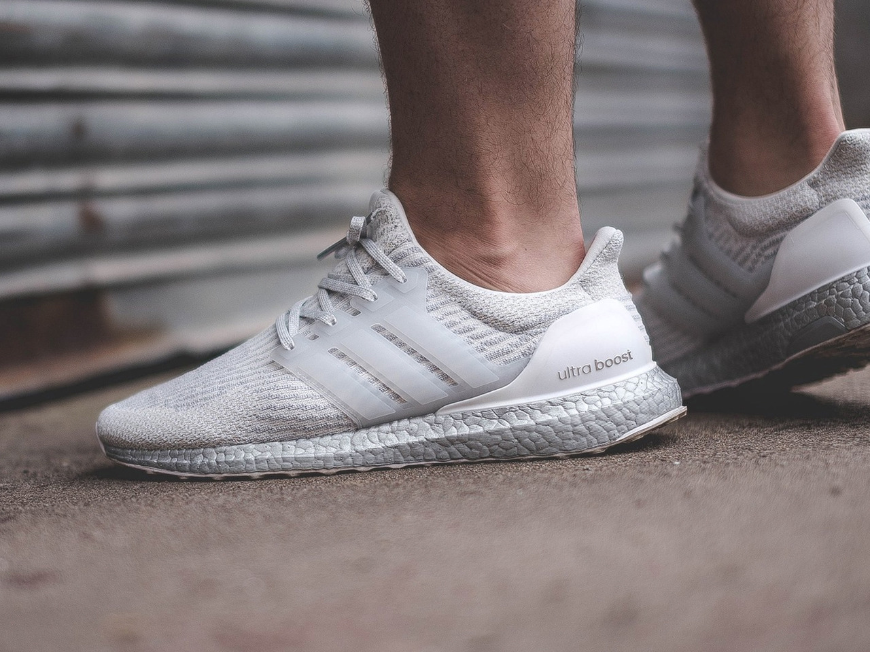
Estimate depth: the white shoelace near x=339, y=282. -> 0.639 metres.
From this vantage point, how far off is point x=420, y=187? -> 0.629 metres.
camera to the rubber outsole near x=444, y=437 distance pls -> 0.613 metres.
what is distance of the white sneaker near x=410, y=373 to the camera -> 0.613 metres.
From where this photo was taken, how far away is the heel counter near x=574, y=357? -> 0.610 metres.
